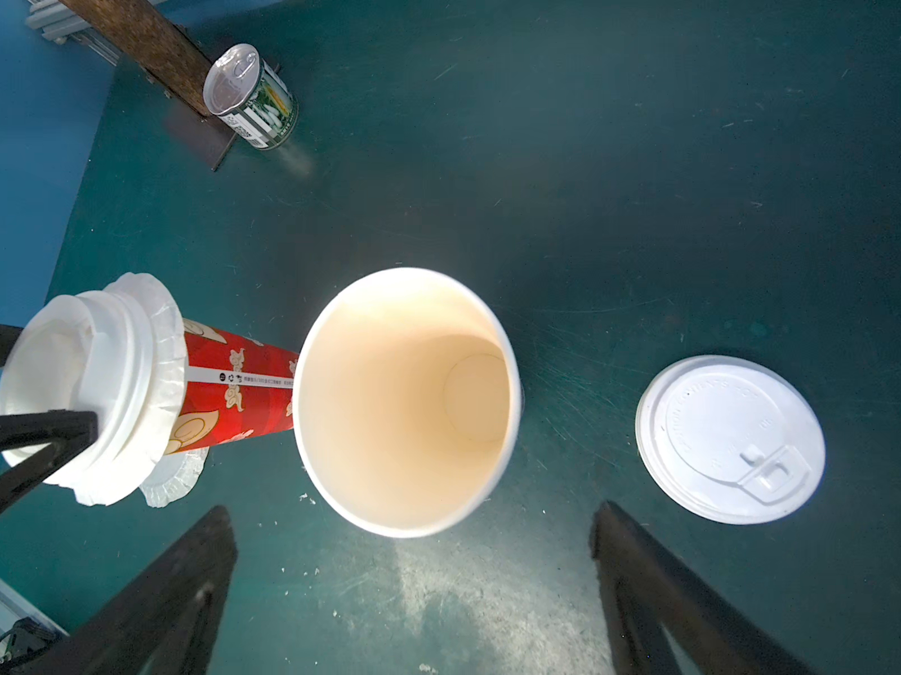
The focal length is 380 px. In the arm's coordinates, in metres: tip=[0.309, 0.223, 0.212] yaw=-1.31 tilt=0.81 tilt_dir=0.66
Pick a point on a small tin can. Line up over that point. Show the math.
Small tin can: pixel (250, 95)
Going straight down, the gripper lands at: (442, 510)
Offset right in the image ~ -0.221 m
Offset up in the image ~ 0.320 m
Image right, in the arm's axes = (cos(yaw), sin(yaw)) = (cos(-1.31), sin(-1.31)) = (0.258, -0.966)
Image up, in the arm's axes = (-sin(yaw), cos(yaw)) = (0.966, 0.258)
Move = offset right * image right + offset up * image up = -0.221 * (0.258, -0.966) + 0.320 * (0.966, 0.258) = (0.252, 0.296) m
New position = tip + move = (0.309, 0.223) + (0.252, 0.296) = (0.561, 0.519) m
Length of the move = sqrt(0.252**2 + 0.296**2) = 0.389 m
Lined up before the move (within 0.02 m)? 0.389 >= 0.02, so no
